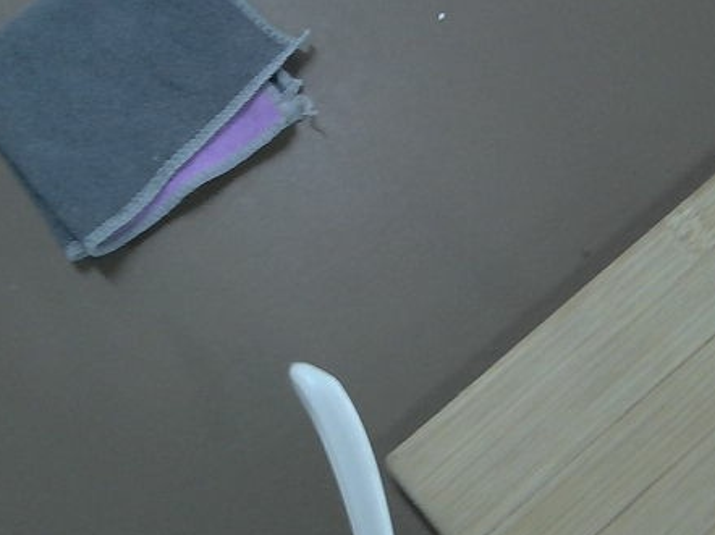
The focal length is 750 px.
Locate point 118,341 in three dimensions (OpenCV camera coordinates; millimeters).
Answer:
(-98, 30, 305)

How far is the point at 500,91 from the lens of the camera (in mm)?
320

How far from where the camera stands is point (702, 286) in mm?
277

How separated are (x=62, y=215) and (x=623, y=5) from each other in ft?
0.843

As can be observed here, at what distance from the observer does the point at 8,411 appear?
0.301m

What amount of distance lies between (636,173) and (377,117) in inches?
4.28

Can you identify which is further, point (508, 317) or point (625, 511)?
point (508, 317)

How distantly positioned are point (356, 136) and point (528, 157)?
72 mm

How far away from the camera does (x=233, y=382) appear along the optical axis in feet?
0.976

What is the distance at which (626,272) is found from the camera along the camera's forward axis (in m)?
0.280

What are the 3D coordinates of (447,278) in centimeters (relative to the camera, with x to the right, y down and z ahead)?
(3.6, 0.4, 30.2)

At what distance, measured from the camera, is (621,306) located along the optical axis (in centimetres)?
27.8

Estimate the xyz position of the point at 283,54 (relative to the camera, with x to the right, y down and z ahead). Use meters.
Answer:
(-0.032, -0.094, 0.323)

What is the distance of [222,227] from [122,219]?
0.041 meters

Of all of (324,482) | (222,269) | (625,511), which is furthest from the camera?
(222,269)

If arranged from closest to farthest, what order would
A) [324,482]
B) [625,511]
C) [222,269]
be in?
[625,511] < [324,482] < [222,269]

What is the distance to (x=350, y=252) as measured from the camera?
1.007ft

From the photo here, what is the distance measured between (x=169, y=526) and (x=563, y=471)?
14.7 centimetres

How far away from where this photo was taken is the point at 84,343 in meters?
0.306

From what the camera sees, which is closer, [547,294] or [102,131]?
[547,294]

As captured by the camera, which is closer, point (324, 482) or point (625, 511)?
point (625, 511)

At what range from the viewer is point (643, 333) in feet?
0.902

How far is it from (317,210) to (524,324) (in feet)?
0.312
